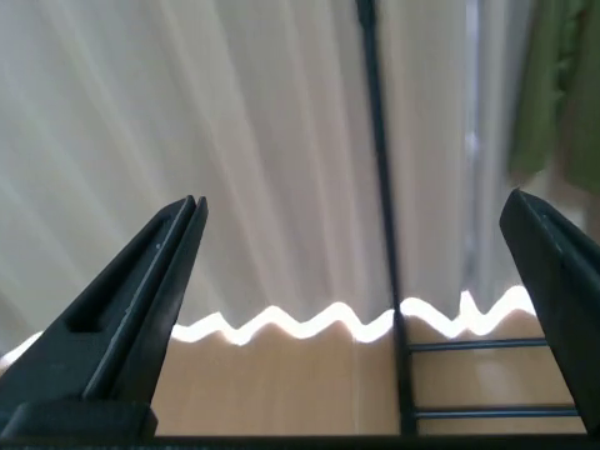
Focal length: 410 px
Report the depth difference of the surface at <429, 299> with respect to the surface at <286, 51>. Answer in a sentence.
Answer: The depth of the surface at <429, 299> exceeds that of the surface at <286, 51> by 31.5 cm.
For this image, determine the depth of the surface at <573, 184>. Answer in a sentence.
Answer: From the look of it, the surface at <573, 184> is 67.0 cm from the camera.
dist the surface at <573, 184> to the surface at <154, 76>? Answer in a sentence.
Answer: The estimated distance from the surface at <154, 76> to the surface at <573, 184> is 74.8 cm.
